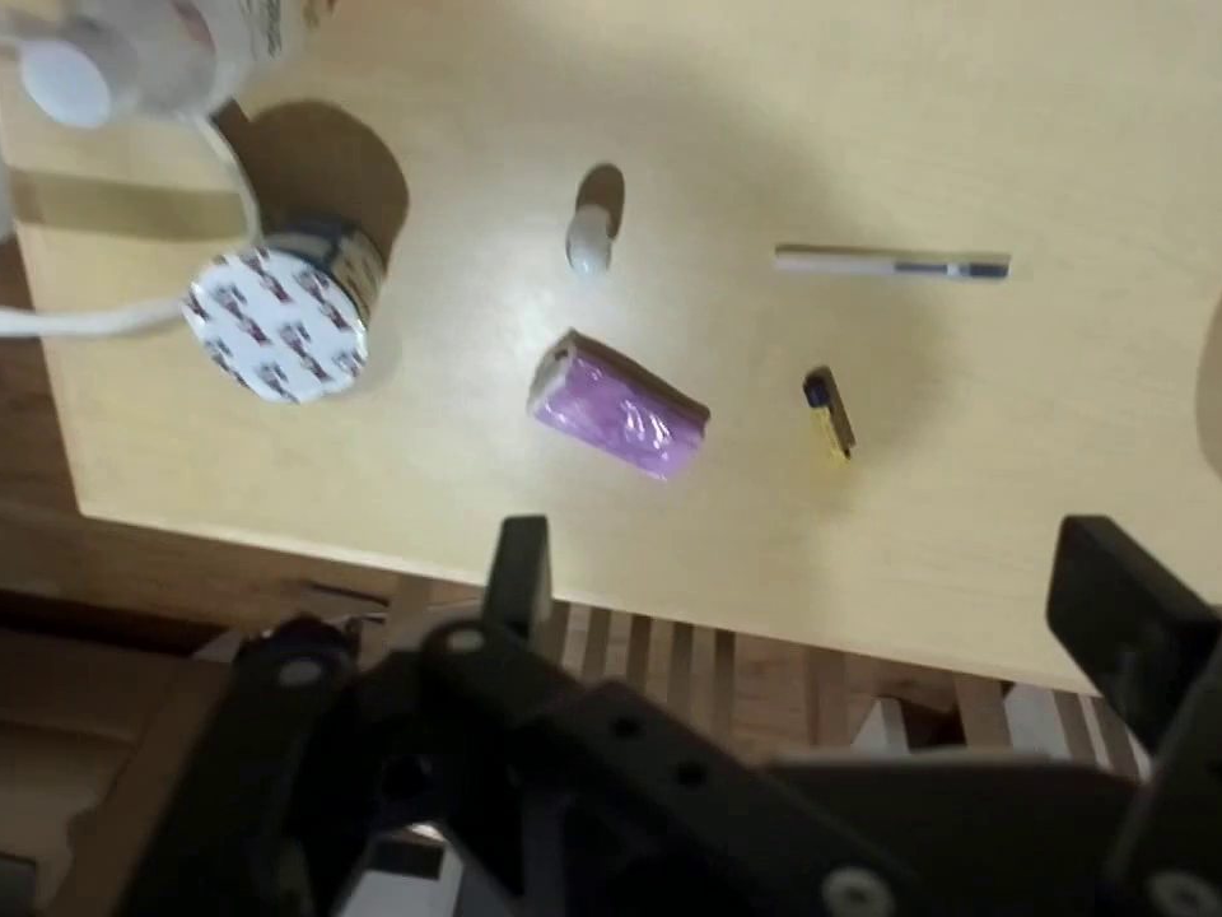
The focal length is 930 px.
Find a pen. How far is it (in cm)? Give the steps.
Position in the image: (890, 264)
Edges: (775, 258), (1008, 269)
Span in the image = sqrt((1008 - 775)^2 + (269 - 258)^2) = 233 px
Real span ≈ 13.9 cm
Distance = focal length * real span / span in the image = 930 * 13.9 / 233 = 55.5 cm
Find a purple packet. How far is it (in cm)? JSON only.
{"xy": [621, 413], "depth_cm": 62.0}
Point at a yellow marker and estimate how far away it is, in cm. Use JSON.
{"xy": [826, 413], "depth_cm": 62.2}
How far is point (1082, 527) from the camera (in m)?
0.15
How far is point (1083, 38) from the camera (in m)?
0.48
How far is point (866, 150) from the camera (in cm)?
52.4
